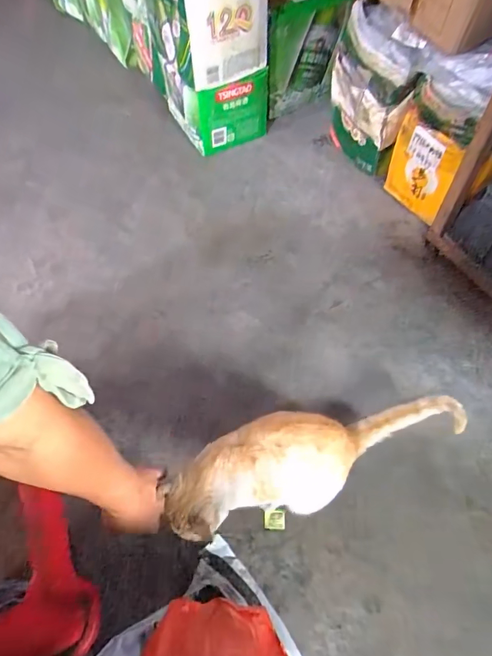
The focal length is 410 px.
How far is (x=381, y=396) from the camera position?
0.84 metres

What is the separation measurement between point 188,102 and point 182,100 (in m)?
0.03

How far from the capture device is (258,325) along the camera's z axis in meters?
0.95

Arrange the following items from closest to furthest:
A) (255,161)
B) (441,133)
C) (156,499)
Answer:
(156,499) → (441,133) → (255,161)

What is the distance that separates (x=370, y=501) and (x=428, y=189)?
2.448ft

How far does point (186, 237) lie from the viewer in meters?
1.12

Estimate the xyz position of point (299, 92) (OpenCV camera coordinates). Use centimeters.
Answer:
(17.0, -74.5, 128.2)

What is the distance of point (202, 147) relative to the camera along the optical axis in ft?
4.12

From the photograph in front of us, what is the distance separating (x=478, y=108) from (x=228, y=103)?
1.994ft

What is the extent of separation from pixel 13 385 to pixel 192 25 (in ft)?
3.22

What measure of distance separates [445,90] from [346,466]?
0.77m

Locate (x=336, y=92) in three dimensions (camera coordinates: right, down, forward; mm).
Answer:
(252, -657, 1130)

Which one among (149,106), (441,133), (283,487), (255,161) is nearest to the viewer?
(283,487)

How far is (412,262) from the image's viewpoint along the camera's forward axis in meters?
1.01

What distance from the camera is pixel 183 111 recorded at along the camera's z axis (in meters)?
1.19

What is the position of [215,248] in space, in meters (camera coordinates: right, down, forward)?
(-0.081, -0.211, 1.079)

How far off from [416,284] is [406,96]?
0.44m

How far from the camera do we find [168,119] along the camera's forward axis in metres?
1.31

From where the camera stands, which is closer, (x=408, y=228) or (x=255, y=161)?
(x=408, y=228)

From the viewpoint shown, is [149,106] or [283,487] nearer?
[283,487]

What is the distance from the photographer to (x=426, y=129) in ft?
3.04

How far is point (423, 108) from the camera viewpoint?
0.91 metres

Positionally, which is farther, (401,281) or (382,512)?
(401,281)
